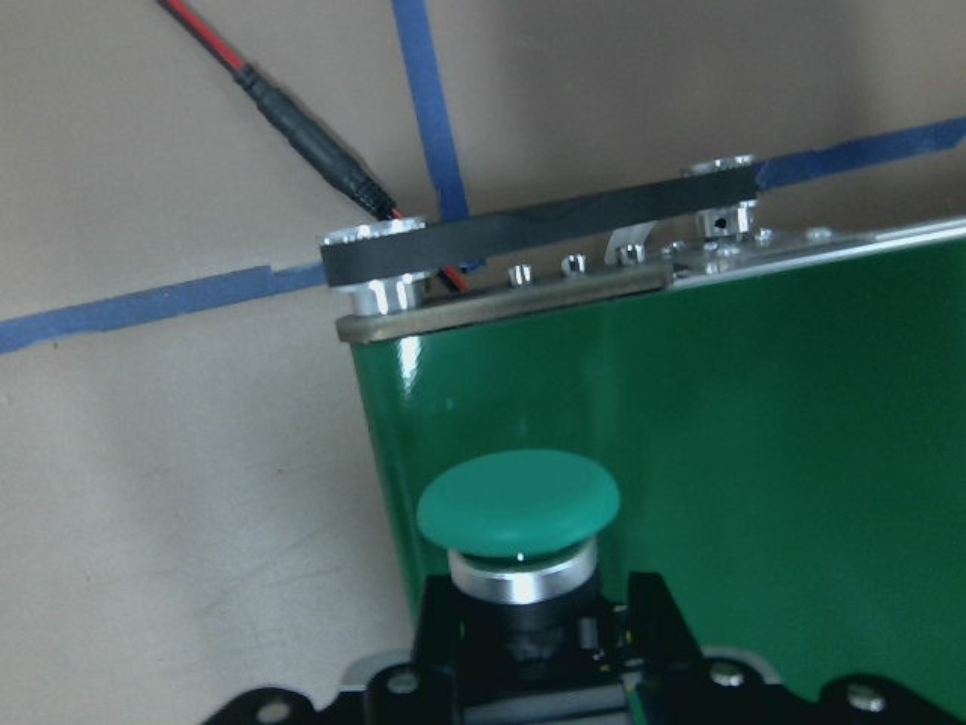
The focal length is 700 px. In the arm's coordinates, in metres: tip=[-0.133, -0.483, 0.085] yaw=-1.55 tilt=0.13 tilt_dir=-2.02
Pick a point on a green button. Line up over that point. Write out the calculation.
Green button: at (507, 505)
Going straight down, the gripper lands at: (541, 616)
Gap right in the image: about -0.009 m
Gap up in the image: about 0.032 m
Image right, in the arm's axes = (cos(yaw), sin(yaw)) = (cos(-1.55), sin(-1.55)) = (0.021, -1.000)
Image up, in the arm's axes = (-sin(yaw), cos(yaw)) = (1.000, 0.021)
Move = gap right * image right + gap up * image up = -0.009 * (0.021, -1.000) + 0.032 * (1.000, 0.021) = (0.032, 0.010) m
New position = tip + move = (-0.133, -0.483) + (0.032, 0.010) = (-0.101, -0.473) m
Distance to move = sqrt(0.032^2 + 0.010^2) = 0.034 m
Lined up before the move (within 0.02 m)? 0.034 >= 0.02, so no
